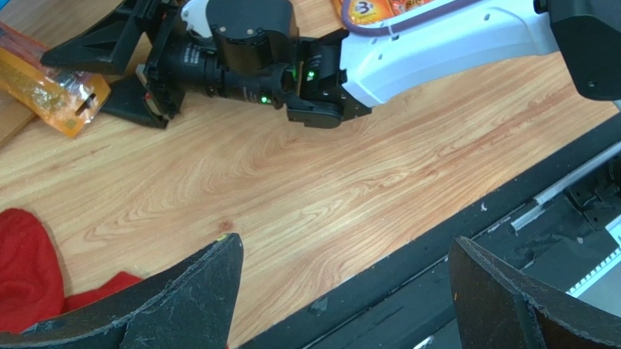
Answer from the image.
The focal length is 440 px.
how far sideways is the orange bag at (25, 76) from the tool tip
=> 315 mm left or so.
How far must I push the gripper forward so the fingertips line up with the orange bag at (25, 76)?
=> Looks like 267 mm.
